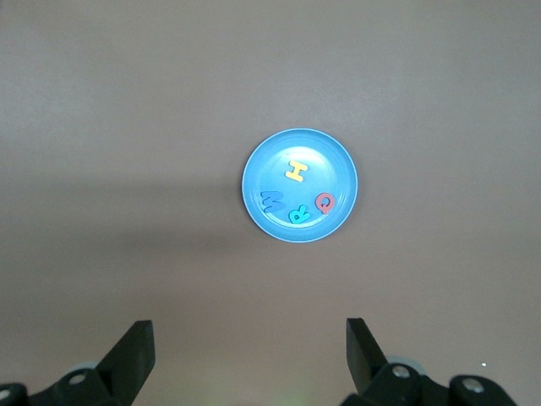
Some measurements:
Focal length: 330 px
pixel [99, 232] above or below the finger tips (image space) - Above
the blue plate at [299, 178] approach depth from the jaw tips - 41.9 cm
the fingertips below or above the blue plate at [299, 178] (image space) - Below
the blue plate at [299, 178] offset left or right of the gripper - Right: 6.3 cm
